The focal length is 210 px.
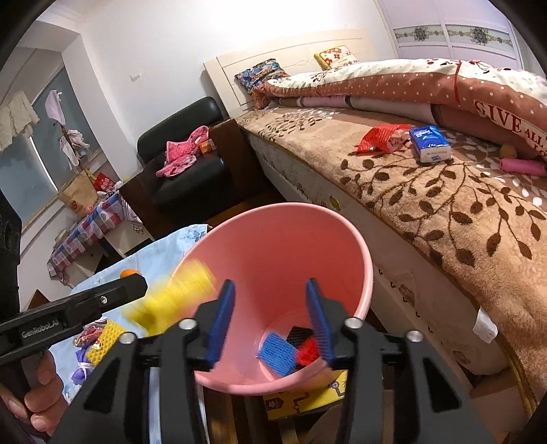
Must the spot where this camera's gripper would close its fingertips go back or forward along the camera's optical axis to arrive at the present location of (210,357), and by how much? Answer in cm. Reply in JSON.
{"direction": "back", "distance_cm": 6.3}

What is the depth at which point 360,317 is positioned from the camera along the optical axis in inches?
5.00

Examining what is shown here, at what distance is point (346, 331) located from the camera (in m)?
0.073

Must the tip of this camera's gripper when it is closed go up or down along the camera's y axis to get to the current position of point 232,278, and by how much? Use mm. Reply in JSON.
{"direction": "down", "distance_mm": 31}

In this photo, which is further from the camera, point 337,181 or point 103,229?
point 103,229

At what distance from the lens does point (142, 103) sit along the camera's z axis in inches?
54.50

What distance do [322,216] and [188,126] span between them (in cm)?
167.5

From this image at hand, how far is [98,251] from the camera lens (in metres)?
1.642

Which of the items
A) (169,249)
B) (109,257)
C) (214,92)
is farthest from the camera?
(109,257)

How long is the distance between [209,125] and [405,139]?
1.601 meters

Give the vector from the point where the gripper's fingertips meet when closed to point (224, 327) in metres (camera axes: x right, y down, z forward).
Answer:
(-0.024, 0.008, -0.039)

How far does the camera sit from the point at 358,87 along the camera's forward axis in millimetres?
443

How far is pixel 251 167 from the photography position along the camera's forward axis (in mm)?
1309

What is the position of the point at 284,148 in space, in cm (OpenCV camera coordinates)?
(3.8, -24.6, 58.5)

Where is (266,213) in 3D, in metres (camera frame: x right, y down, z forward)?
(-0.008, -0.024, 0.276)

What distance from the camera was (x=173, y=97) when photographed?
57.44 inches

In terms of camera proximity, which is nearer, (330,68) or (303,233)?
(303,233)

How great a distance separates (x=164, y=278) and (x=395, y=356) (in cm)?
32.9

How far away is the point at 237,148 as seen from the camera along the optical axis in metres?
1.221

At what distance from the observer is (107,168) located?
1589 mm

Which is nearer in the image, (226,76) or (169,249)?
(169,249)

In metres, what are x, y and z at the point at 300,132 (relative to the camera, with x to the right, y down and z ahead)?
(0.084, -0.296, 0.572)

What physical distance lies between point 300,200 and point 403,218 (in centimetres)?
55.5

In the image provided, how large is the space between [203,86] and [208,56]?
1.019 feet

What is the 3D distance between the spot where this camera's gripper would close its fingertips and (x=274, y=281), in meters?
0.196

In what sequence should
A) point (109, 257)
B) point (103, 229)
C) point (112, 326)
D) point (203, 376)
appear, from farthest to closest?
point (109, 257) > point (103, 229) > point (112, 326) > point (203, 376)

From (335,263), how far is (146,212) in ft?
4.547
